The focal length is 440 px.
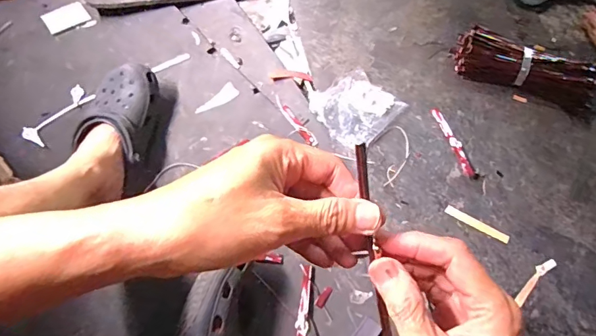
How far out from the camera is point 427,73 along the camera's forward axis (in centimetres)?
78.5

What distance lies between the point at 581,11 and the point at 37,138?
3.474ft

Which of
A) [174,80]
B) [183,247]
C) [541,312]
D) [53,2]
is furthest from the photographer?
[53,2]

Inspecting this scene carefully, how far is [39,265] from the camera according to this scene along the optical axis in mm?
221

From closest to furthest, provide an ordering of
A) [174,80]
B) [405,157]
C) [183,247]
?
[183,247], [405,157], [174,80]

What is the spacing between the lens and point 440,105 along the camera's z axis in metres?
0.75

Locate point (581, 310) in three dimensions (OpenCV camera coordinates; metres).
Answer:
(0.395, 0.198, 0.590)

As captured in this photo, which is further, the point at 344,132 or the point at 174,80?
the point at 174,80

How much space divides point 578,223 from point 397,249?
20.32 inches

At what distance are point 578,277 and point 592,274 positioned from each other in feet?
0.07

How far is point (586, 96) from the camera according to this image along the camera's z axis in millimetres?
709

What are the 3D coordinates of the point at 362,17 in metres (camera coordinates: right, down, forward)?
(0.128, -0.296, 0.836)

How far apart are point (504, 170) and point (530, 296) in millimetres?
193

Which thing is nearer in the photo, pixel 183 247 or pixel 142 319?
pixel 183 247

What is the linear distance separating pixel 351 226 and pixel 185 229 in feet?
0.30

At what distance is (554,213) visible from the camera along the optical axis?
0.65 metres

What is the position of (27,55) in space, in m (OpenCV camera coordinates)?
(-0.461, -0.197, 0.805)

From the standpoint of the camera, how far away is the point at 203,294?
0.55 metres

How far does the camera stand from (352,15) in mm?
838

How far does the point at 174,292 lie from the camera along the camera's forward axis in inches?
24.76

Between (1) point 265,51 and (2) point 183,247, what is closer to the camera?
(2) point 183,247

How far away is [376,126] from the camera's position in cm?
71.5

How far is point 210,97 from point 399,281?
22.86 inches
